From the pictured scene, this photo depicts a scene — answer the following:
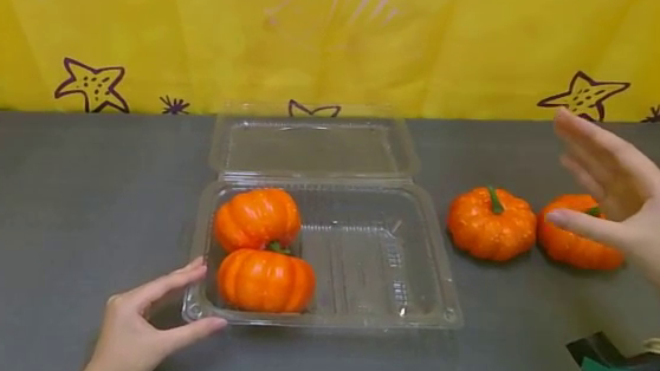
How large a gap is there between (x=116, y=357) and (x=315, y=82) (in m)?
0.426

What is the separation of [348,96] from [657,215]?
0.405 meters

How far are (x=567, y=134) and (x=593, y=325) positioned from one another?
22.6 cm

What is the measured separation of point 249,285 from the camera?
45.7 centimetres

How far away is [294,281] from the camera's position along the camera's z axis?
46.5 centimetres

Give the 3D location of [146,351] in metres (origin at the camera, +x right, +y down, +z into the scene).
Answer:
(-0.142, 0.143, 0.422)

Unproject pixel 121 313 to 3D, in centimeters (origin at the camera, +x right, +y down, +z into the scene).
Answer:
(-16.3, 11.2, 42.4)

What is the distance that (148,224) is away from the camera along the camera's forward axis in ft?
1.898

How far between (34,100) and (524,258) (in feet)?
2.070

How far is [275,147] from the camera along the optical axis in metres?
0.693

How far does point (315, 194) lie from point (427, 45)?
0.793 ft

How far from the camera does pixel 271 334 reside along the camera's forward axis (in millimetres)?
505

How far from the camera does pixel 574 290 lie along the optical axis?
568mm

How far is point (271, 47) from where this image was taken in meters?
0.644

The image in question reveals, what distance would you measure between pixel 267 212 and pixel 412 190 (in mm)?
157

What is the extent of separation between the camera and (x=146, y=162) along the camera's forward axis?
65.5 centimetres

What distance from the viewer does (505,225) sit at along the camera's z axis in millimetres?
555

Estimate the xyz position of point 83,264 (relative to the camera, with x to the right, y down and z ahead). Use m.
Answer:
(-0.246, 0.089, 0.534)
